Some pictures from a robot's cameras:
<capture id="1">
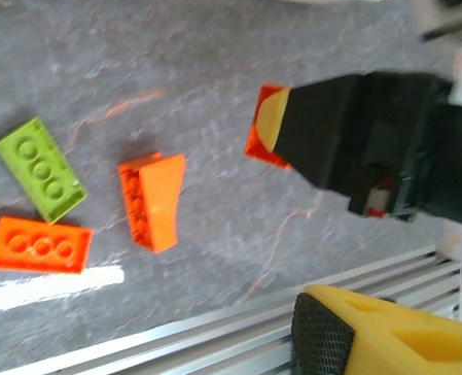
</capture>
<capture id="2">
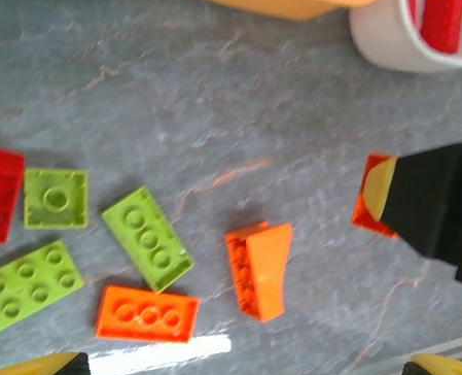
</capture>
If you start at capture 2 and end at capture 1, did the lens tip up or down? down
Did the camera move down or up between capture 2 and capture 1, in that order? down
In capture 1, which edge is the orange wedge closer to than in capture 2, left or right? left
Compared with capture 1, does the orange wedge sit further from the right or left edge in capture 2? left
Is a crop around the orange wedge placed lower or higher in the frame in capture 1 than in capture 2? higher
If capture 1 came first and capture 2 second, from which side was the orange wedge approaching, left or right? left
